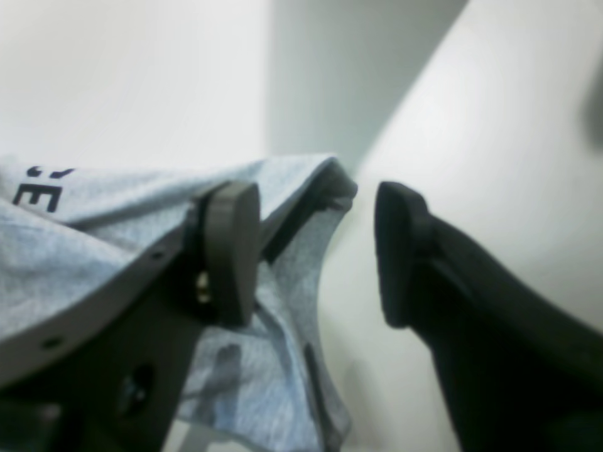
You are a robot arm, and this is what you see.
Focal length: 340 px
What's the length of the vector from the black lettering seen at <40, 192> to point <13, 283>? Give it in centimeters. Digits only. 5.9
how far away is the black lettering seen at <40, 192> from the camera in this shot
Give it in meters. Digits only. 0.226
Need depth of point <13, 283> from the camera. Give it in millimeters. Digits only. 216
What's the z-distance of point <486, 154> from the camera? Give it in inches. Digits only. 8.9
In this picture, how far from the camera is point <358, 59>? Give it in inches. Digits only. 9.7
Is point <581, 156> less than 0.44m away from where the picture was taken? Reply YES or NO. YES.
